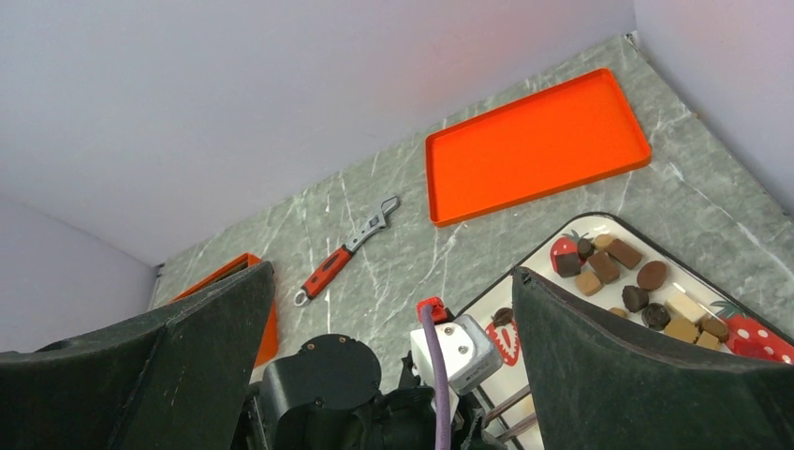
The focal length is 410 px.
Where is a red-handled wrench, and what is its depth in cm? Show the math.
Pixel: (387, 203)
Edge pixels: (299, 306), (397, 197)
Size in pixels = √((397 - 299)² + (306 - 197)²) = 147 px
True size ≈ 25.2 cm
Distance from the camera = focal length · true size / size in pixels = 410 · 25.2 / 147 = 70.3 cm
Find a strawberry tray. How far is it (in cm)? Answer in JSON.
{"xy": [757, 339], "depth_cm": 38.2}
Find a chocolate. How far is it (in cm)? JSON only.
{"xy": [619, 248], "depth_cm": 47.9}
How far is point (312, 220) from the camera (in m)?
0.812
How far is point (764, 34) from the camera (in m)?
0.397
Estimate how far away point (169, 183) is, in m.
0.840
